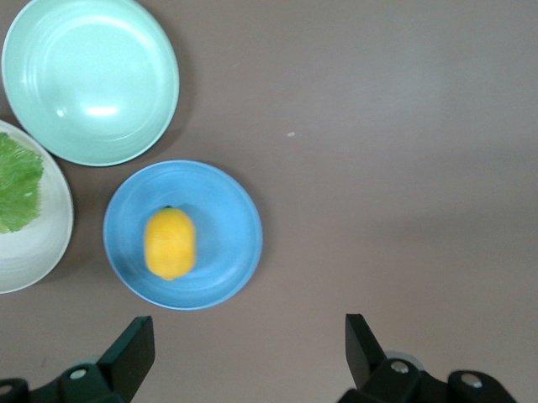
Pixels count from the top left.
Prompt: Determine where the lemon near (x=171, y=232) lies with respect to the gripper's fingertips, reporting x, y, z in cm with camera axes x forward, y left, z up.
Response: (21.0, 10.4, 2.5)

